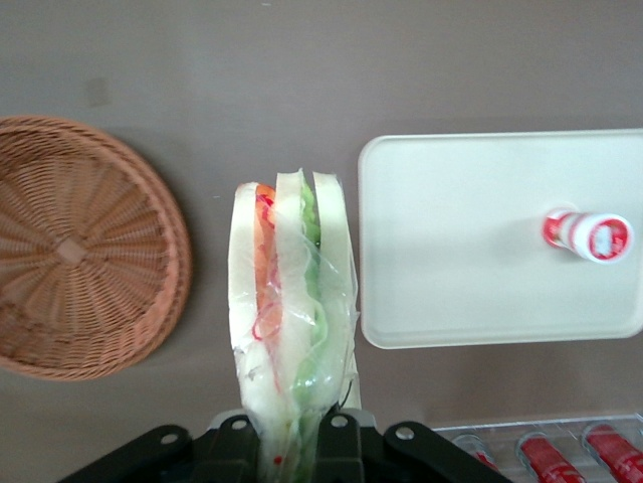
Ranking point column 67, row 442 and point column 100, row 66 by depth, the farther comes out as point column 67, row 442.
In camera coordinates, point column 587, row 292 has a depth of 505 mm.
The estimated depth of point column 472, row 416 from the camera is 537 mm.
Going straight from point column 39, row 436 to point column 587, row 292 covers 751 mm.
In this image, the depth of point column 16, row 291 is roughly 468 mm.
